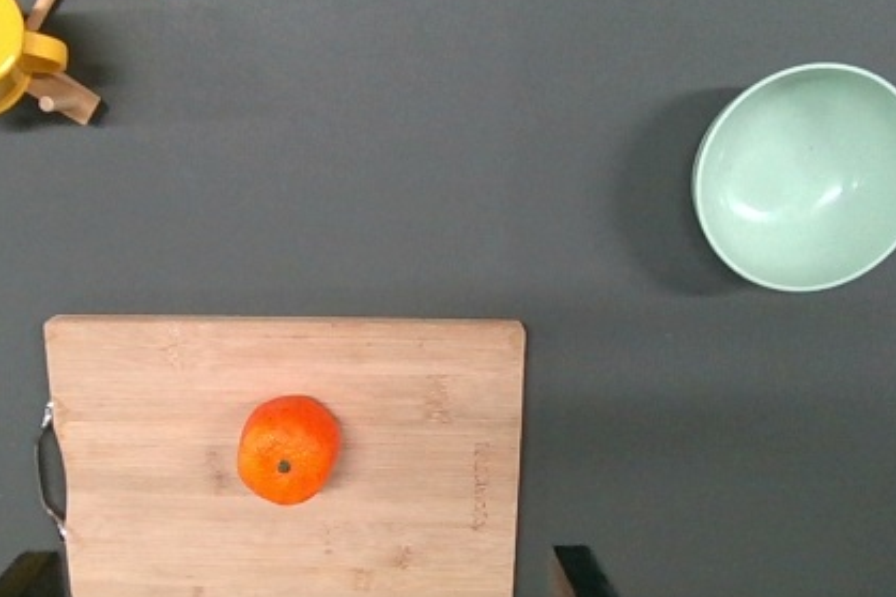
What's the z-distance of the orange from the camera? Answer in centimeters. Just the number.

52.6

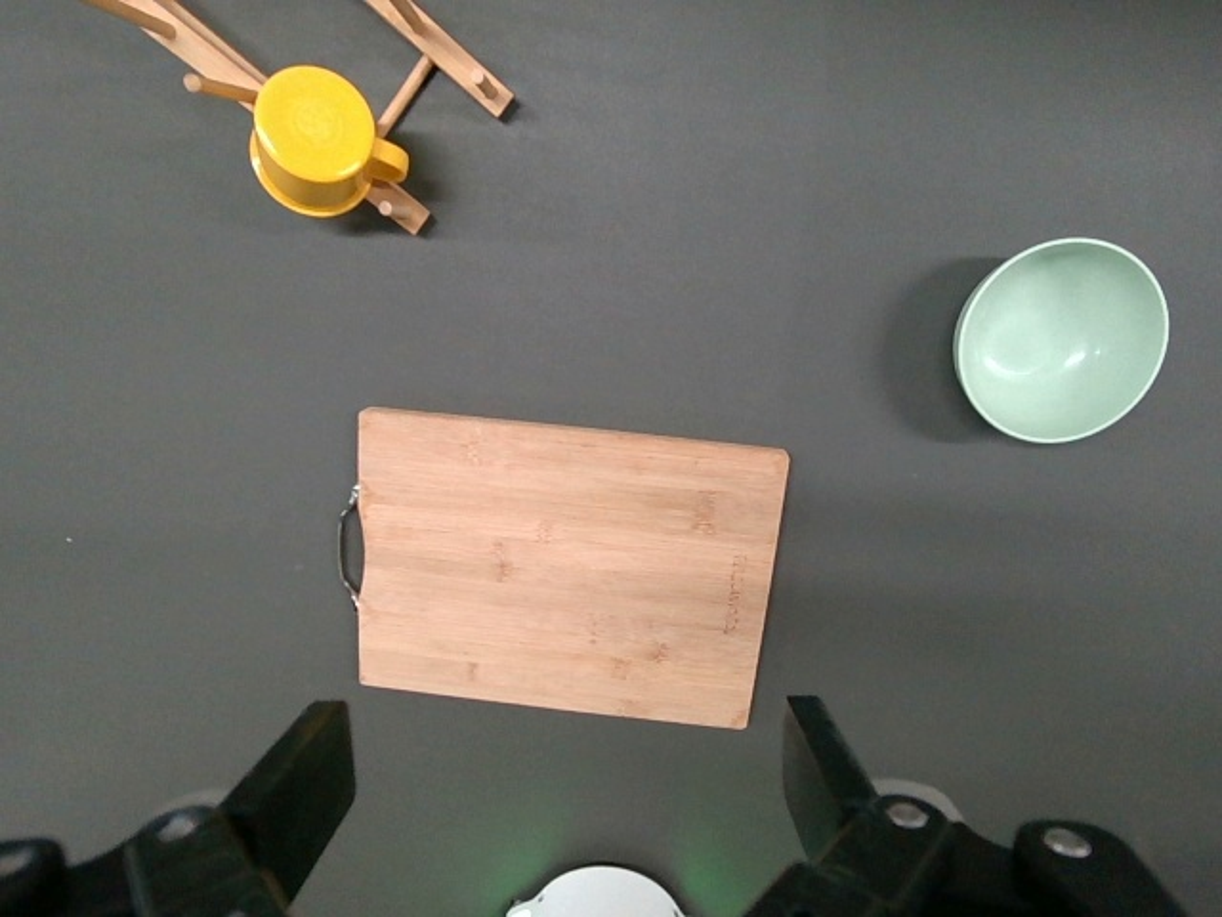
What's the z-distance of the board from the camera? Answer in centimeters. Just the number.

58.6

